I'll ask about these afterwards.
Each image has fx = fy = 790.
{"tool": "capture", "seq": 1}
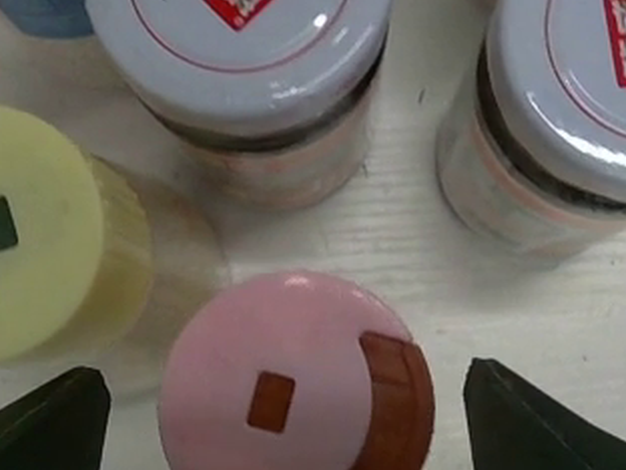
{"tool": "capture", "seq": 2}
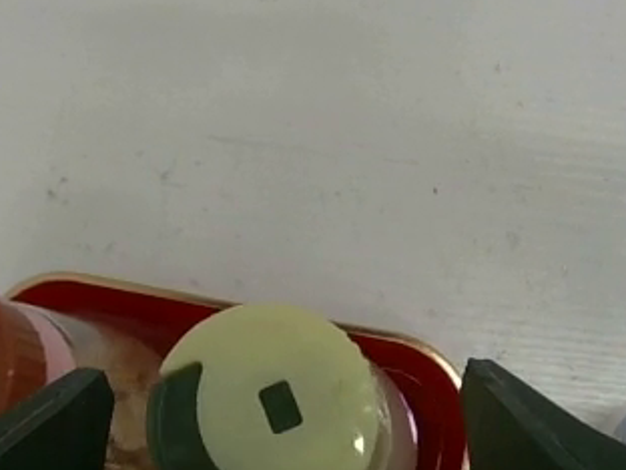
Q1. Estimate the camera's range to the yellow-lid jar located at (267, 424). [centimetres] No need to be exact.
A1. Approximately 15 centimeters.

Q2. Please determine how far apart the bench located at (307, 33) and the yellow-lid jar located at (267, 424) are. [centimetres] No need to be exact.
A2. Approximately 20 centimeters.

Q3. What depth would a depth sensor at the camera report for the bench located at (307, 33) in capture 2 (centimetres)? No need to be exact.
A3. Approximately 31 centimeters.

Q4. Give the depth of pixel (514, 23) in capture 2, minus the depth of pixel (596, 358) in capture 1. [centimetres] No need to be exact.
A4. 7 centimeters.

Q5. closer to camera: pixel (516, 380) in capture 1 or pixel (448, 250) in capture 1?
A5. Pixel (516, 380) in capture 1.

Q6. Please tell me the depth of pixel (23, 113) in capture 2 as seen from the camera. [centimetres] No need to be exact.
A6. Approximately 31 centimeters.

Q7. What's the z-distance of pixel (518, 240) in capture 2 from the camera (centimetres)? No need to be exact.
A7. Approximately 27 centimeters.

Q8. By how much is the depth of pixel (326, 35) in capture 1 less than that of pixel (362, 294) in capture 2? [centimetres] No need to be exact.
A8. 12 centimeters.

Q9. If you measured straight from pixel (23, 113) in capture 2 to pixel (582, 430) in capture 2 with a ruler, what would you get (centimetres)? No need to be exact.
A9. Approximately 27 centimeters.

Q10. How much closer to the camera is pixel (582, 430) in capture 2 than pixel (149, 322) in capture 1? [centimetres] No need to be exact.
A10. 7 centimeters.

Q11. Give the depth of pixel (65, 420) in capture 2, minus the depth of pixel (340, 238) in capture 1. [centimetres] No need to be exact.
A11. -12 centimeters.

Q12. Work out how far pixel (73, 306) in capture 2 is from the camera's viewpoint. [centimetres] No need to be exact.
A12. Approximately 27 centimeters.

